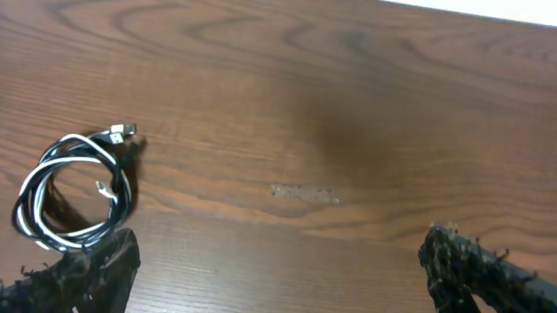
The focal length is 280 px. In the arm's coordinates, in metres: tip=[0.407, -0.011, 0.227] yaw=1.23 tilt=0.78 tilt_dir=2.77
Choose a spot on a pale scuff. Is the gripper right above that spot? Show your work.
Pale scuff: pixel (299, 191)
Where the gripper would land: (270, 257)
Gap right in the picture ≈ 0.034 m
Gap up in the picture ≈ 0.075 m
Picture right, in the arm's axes = (cos(yaw), sin(yaw)) = (cos(1.23), sin(1.23)) = (0.334, 0.942)
Picture up, in the arm's axes = (-sin(yaw), cos(yaw)) = (-0.942, 0.334)
Move = gap right × picture right + gap up × picture up = 0.034 × (0.334, 0.942) + 0.075 × (-0.942, 0.334) = (-0.059, 0.057) m
Goal = tip + move = (0.407, -0.011) + (-0.059, 0.057) = (0.348, 0.046) m
Distance to move = √((-0.059)² + 0.057²) = 0.082 m
Lined up (within 0.02 m)? 0.082 ≥ 0.02, so no
